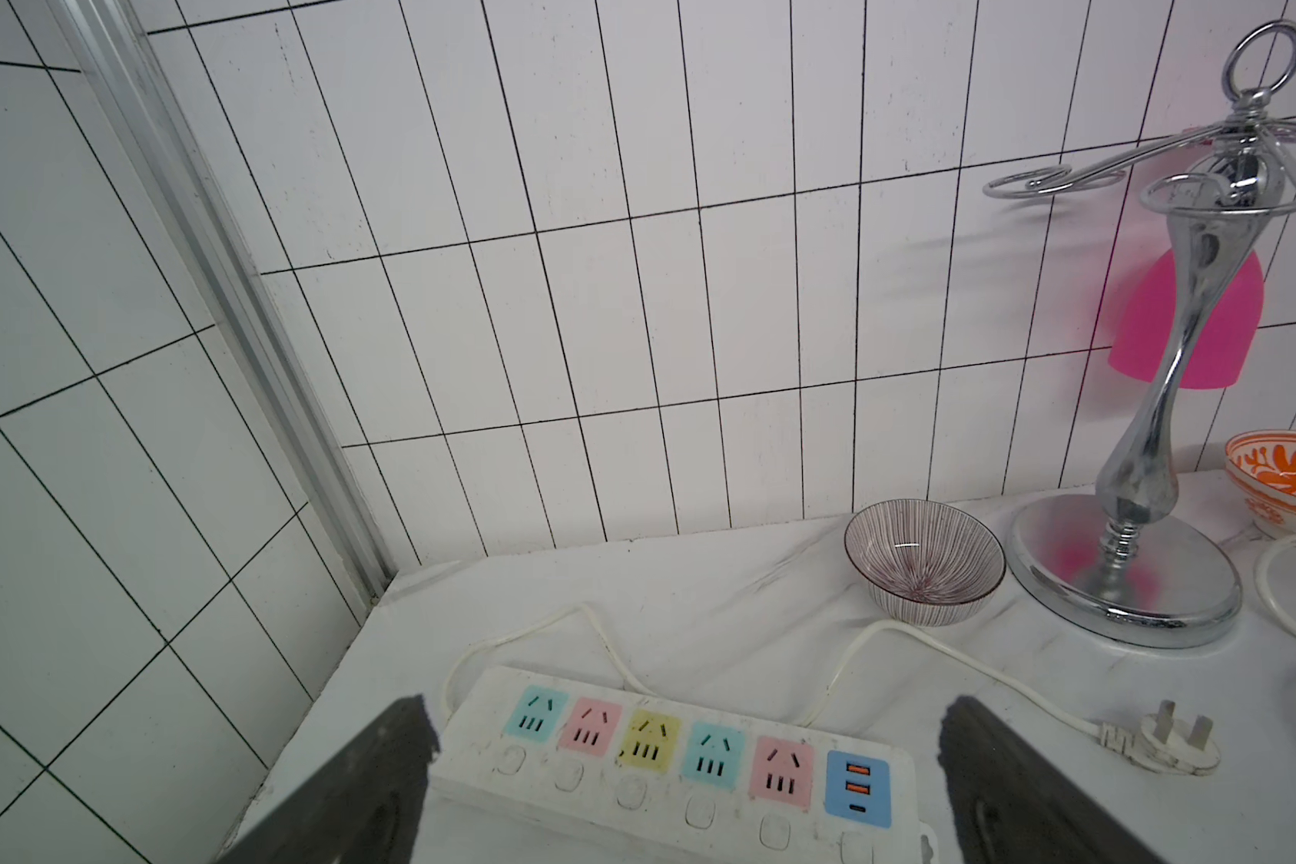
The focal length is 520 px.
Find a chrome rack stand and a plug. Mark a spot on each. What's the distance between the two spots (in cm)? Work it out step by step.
Chrome rack stand: at (1156, 593), depth ≈ 36.9 cm
Plug: at (1171, 746), depth ≈ 28.5 cm
Gap across the image ≈ 8.9 cm
Depth gap = 36.9 - 28.5 = 8.4 cm
Distance = √(gap across the image² + depth gap²) = √(8.9² + 8.4²) = 12.2 cm
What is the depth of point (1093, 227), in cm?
40.6
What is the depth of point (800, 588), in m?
0.444
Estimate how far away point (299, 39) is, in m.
0.357
